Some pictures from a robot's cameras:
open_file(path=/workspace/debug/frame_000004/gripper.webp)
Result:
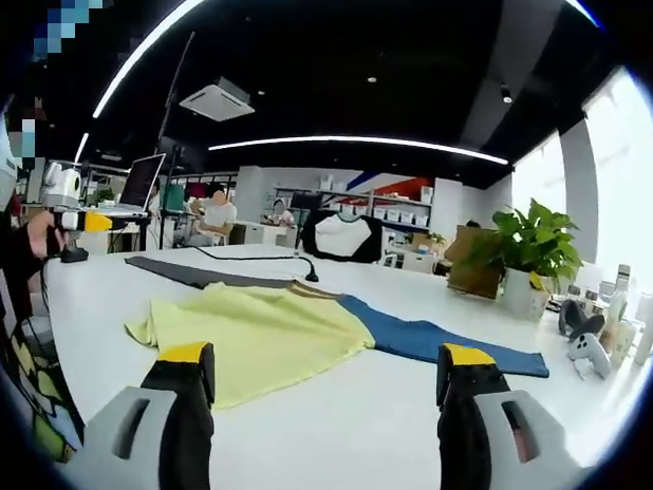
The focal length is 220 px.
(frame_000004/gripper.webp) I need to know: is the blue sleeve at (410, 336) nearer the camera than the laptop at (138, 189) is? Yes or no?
yes

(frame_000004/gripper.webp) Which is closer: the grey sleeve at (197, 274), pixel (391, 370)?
pixel (391, 370)

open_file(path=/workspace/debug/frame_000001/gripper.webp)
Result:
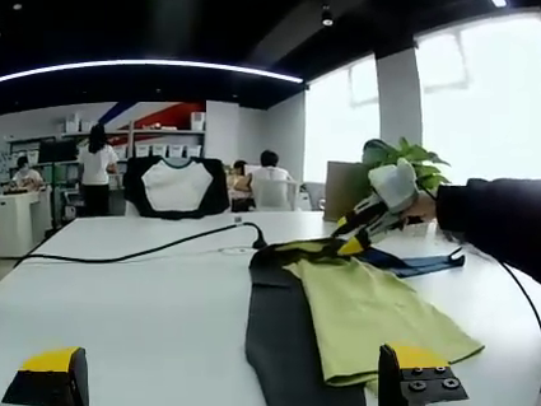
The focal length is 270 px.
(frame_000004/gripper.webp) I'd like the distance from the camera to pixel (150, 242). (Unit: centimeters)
approximately 168.7 cm

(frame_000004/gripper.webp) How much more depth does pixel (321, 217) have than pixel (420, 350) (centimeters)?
approximately 107.1 cm

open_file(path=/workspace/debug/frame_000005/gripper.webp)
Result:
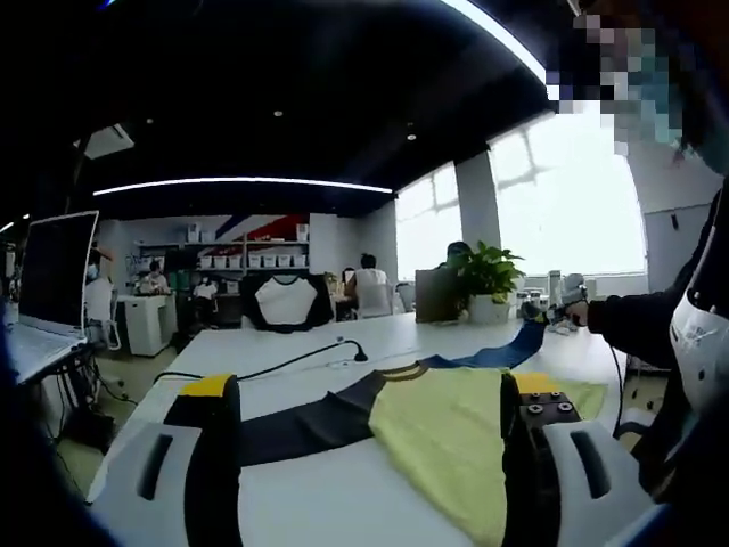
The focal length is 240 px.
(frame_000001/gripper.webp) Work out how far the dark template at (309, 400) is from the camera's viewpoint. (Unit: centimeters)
approximately 16.0 cm

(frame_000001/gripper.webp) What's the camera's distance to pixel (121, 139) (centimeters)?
approximately 444.9 cm

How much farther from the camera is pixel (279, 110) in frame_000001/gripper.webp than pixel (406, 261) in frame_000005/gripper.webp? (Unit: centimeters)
84.2 cm

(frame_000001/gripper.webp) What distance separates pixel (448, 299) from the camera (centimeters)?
approximately 35.0 cm

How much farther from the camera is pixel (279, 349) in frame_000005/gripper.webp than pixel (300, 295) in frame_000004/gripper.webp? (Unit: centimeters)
23.5 cm

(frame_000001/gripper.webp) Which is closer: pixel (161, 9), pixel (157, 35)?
pixel (161, 9)

